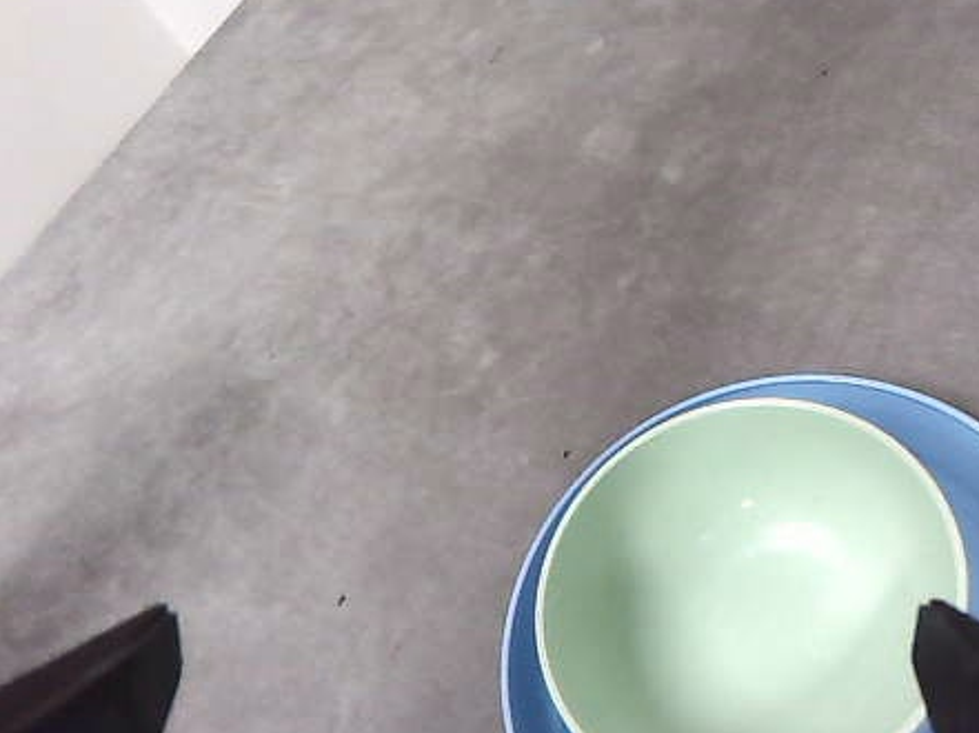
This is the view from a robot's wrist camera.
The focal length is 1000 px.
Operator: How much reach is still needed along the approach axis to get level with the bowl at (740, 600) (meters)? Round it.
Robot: 0.21 meters
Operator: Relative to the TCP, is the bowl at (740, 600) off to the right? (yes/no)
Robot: yes
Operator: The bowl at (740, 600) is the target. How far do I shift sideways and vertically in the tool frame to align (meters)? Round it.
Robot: 0.07 meters right, 0.13 meters down
